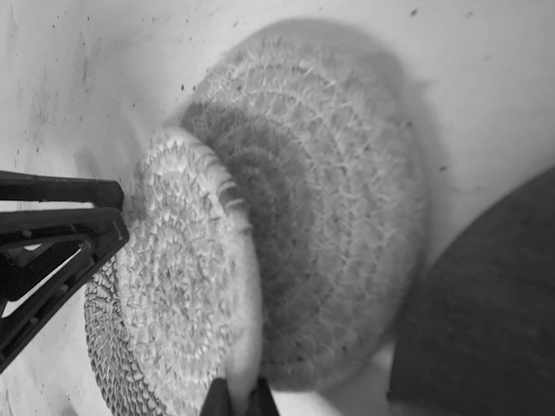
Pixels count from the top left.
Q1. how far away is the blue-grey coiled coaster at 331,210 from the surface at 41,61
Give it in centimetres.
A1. roughly 31.9 cm

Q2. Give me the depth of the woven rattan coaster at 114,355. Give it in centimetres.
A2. Depth: 16.6 cm.

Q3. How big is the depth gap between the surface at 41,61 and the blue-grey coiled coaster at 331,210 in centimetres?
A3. About 17.7 cm.

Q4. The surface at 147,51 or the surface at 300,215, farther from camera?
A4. The surface at 147,51, it's more distant.

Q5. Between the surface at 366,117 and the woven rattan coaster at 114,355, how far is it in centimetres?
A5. Best guess: 17.3 cm.

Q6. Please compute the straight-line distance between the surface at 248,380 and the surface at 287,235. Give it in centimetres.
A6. Roughly 3.9 cm in a straight line.

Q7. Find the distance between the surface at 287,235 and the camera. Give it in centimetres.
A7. Estimated at 9.5 cm.

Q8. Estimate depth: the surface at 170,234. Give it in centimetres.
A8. It's roughly 11.5 cm from the lens.

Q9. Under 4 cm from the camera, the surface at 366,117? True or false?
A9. False.

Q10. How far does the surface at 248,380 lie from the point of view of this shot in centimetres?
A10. 8.1 cm.

